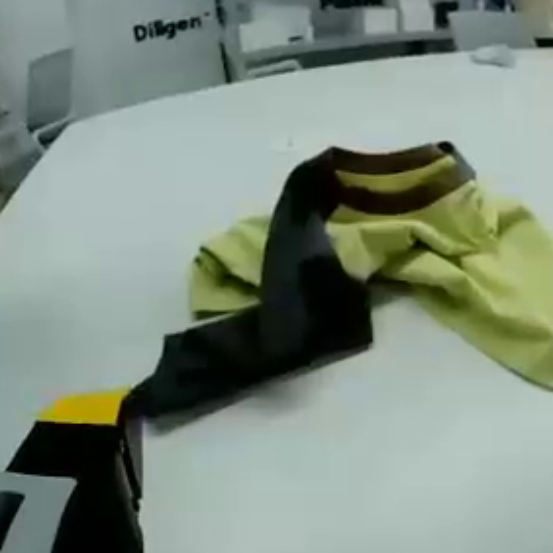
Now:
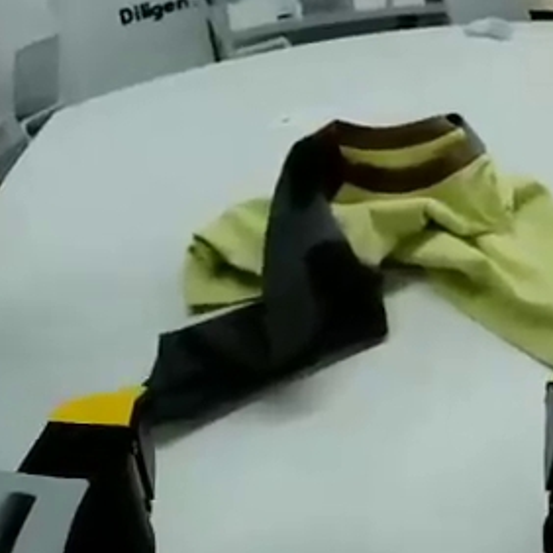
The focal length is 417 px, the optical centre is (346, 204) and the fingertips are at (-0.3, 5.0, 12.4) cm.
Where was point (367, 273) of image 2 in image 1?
[355, 287]
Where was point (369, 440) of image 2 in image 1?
[352, 435]
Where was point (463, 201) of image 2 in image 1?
[449, 223]
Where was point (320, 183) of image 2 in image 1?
[316, 203]
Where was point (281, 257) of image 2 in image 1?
[277, 270]
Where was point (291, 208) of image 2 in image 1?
[289, 226]
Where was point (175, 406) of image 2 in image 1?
[176, 398]
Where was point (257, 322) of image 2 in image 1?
[254, 327]
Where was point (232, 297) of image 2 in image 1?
[233, 304]
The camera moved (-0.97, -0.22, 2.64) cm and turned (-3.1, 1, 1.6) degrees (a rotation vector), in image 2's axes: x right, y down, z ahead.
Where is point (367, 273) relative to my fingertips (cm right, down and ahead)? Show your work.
In image 1: (355, 287)
Lens distortion: small
With the camera's turn undone = (355, 287) rotated by (3.1, -1, -1.6) degrees = (350, 264)
Shift in x = 350 - 367 = -17 px
Pixels from centre = 350 - 346 = 4 px
Depth = (focal length * move right - pixels from centre * move ahead) / shift = (417 * (-0.97) - 4 * 2.64) / (-17) = (-404.49 - 10.56) / (-17) = -415.05 / (-17) = 24.4 cm
Right of the camera = (x - centre x) * depth / focal length = (367 - 346) * 24.4 / 417 = 1.2 cm
Down from the camera = (y - centre y) * depth / focal length = (273 - 204) * 24.4 / 417 = 4.0 cm
Offset = (right, down, depth) - fingertips = (1.2, 4.0, 24.4) - (-0.3, 5.0, 12.4) = (1.5, -1.0, 12.0) cm
Between the fingers? no
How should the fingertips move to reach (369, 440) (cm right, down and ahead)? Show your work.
In image 1: (352, 435)
Lens distortion: large, but it mostly cancels out here
With the camera's turn undone = (352, 435) rotated by (3.1, -1, -1.6) degrees = (351, 406)
Shift in y = 406 - 440 = -34 px
Pixels from centre = 406 - 204 = 202 px
Depth = (focal length * move down - pixels from centre * move ahead) / shift = (417 * (-0.22) - 202 * 2.64) / (-34) = (-91.74 - 533.28) / (-34) = -625.02 / (-34) = 18.4 cm
Right of the camera ~ 1.2 cm
Down from the camera ~ 11.8 cm
Offset = (right, down, depth) - fingertips = (1.2, 11.8, 18.4) - (-0.3, 5.0, 12.4) = (1.5, 6.8, 6.0) cm
Between the fingers? no
